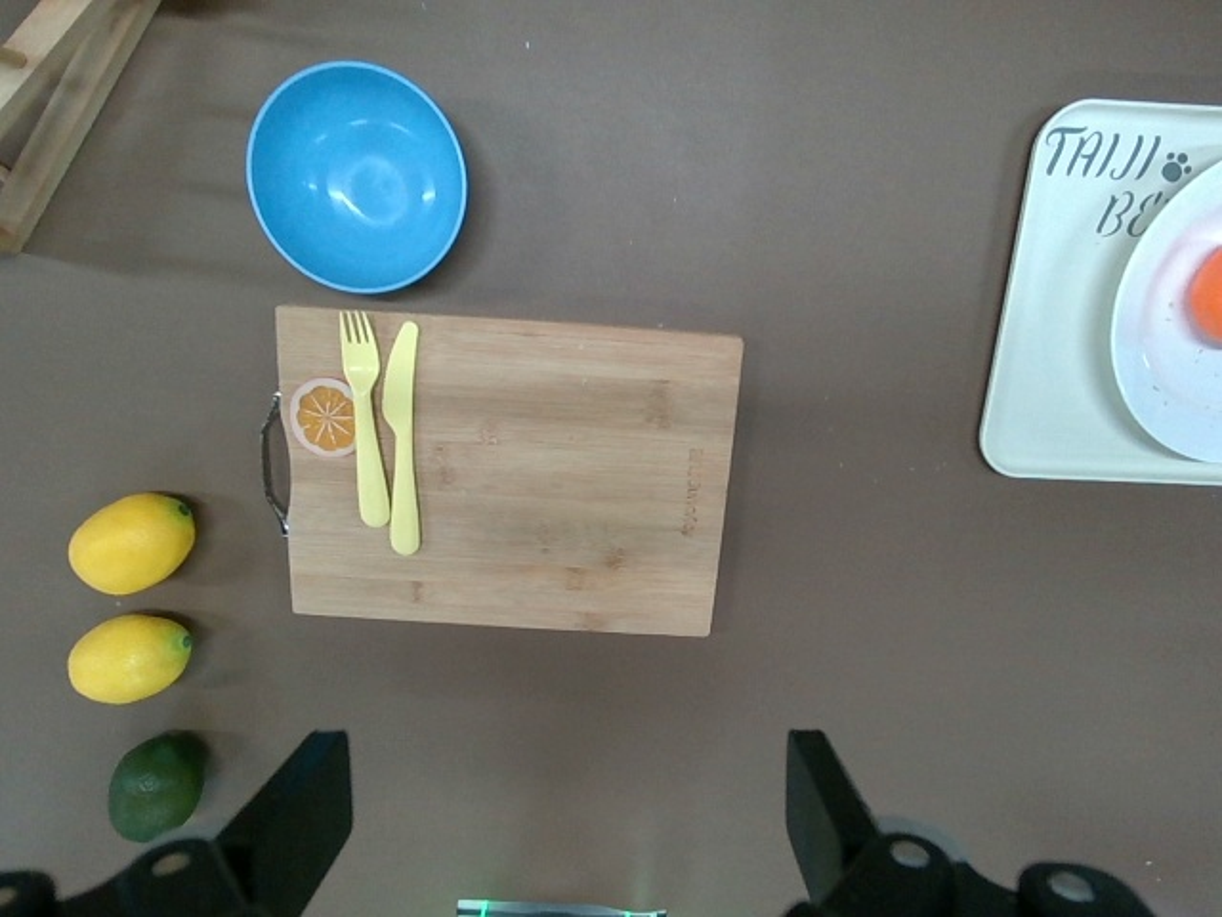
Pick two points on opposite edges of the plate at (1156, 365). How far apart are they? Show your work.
Physical size ≈ 17.7 cm
Edges: (1166, 205), (1166, 446)
Size in the image = 446 - 205 = 241 px
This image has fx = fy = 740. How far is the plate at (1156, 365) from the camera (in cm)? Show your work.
Depth = focal length · physical size / size in the image = 740 · 17.7 / 241 = 54.3 cm
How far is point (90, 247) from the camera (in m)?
0.506
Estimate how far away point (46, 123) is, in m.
0.463
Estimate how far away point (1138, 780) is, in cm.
64.9
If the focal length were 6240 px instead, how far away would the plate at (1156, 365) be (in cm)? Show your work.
Depth = focal length · physical size / size in the image = 6240 · 17.7 / 241 = 458.3 cm
